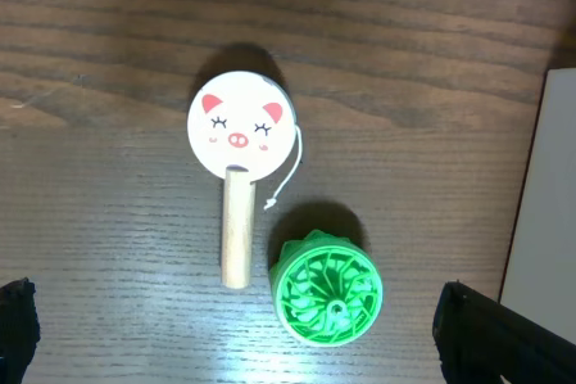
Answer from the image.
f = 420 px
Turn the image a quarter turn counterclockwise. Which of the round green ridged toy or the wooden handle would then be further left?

the wooden handle

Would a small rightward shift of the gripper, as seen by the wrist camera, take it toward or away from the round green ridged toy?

toward

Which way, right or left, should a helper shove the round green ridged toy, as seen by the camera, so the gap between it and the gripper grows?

right

